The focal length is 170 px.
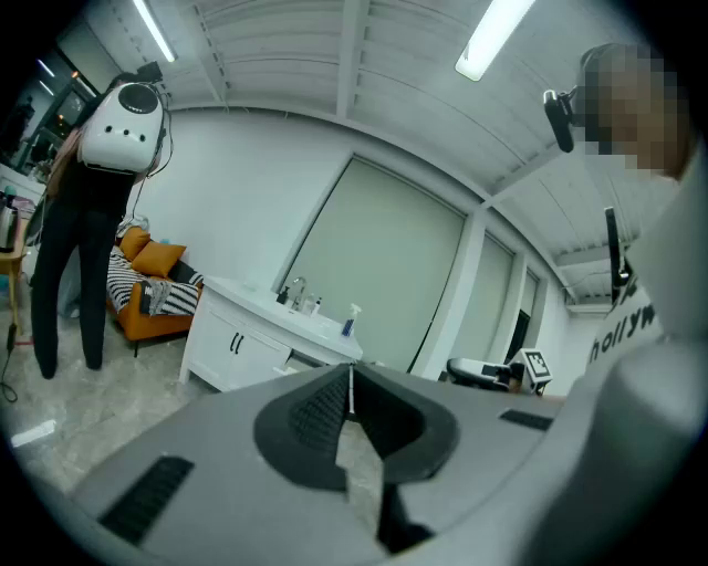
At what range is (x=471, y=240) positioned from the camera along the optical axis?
163.7 cm

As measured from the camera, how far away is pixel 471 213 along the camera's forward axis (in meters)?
1.74

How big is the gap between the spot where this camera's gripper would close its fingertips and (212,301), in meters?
1.09

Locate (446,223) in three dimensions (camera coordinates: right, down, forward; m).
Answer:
(1.134, -0.715, 1.792)

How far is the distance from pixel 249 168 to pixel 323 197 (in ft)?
2.90

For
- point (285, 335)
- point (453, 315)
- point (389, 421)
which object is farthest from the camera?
point (453, 315)

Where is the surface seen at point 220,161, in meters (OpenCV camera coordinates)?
(-1.496, -1.386, 1.354)

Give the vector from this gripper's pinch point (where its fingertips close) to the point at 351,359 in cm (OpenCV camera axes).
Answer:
(-1.2, 37.7, 77.5)

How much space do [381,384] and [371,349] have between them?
1.63m

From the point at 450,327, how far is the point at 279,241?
182.9 cm

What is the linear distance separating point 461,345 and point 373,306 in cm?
121.0

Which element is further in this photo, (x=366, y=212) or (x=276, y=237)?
(x=366, y=212)

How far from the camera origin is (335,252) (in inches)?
62.84

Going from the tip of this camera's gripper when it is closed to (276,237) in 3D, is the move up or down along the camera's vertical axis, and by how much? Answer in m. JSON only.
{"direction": "up", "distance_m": 0.458}

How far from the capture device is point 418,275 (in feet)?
5.56

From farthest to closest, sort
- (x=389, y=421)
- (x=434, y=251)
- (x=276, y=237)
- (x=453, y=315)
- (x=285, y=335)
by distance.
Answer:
(x=434, y=251), (x=453, y=315), (x=276, y=237), (x=285, y=335), (x=389, y=421)

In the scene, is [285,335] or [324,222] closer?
[285,335]

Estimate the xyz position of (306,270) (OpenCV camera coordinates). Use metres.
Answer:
(-0.428, -0.122, 1.550)

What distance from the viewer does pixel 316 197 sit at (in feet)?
4.72

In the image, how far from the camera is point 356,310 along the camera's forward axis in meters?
1.21

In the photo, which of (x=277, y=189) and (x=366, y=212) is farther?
(x=366, y=212)

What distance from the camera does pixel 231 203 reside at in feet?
4.39

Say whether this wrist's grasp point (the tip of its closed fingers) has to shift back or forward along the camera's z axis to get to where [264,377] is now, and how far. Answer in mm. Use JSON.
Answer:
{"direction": "forward", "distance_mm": 723}

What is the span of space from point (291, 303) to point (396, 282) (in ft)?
3.34

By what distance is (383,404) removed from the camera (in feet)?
0.24

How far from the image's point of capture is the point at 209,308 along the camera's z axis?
815mm

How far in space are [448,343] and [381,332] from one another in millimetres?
706
